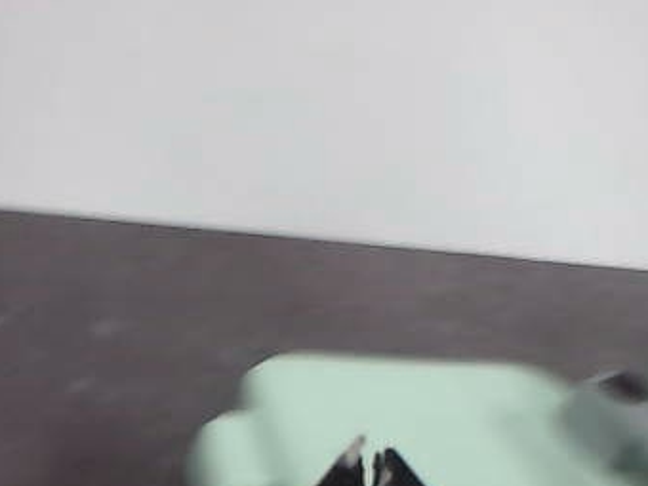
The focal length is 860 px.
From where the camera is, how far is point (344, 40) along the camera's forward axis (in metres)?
0.733

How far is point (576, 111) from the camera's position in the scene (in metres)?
0.817

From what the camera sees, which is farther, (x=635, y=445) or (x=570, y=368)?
(x=570, y=368)

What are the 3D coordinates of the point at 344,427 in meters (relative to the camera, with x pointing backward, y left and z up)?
(-0.355, -0.008, -0.076)

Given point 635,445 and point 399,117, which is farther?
point 399,117

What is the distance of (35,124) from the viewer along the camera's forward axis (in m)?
0.694

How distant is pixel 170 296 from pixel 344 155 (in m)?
0.227

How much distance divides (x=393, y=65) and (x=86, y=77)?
0.253 meters

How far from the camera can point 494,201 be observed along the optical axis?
83.5 centimetres

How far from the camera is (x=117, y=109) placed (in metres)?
0.705

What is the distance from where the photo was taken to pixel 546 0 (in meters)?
0.766

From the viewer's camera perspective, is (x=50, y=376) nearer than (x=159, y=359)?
Yes

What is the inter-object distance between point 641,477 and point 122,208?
20.26 inches

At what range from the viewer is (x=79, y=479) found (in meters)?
0.425

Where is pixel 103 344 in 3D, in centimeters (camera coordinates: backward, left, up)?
(-54.8, 13.7, -6.3)

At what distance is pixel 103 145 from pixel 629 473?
0.507m

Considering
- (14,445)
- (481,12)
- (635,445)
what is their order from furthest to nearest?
1. (481,12)
2. (14,445)
3. (635,445)

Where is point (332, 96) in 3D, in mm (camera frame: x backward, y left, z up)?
(-748, -8, 126)

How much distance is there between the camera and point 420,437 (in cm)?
35.9

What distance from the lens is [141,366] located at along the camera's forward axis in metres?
0.531

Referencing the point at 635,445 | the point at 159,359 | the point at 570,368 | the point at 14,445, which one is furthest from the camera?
the point at 570,368

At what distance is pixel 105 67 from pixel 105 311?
0.212 m

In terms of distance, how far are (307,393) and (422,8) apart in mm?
461
